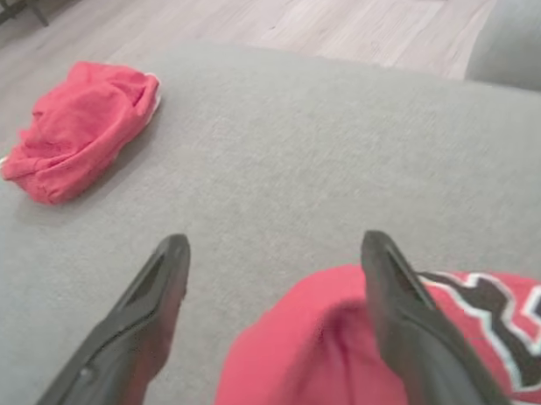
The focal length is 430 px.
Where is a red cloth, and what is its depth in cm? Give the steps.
Position in the image: (94, 109)
Endpoints: (23, 187), (132, 68)
Size in the image = √((132 − 23)² + (187 − 68)²) = 161 px
Actual size ≈ 15.7 cm
Distance = focal length × actual size / size in the image = 430 × 15.7 / 161 = 41.9 cm
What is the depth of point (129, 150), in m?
0.423
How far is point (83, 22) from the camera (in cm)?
174.3
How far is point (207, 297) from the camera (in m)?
0.285
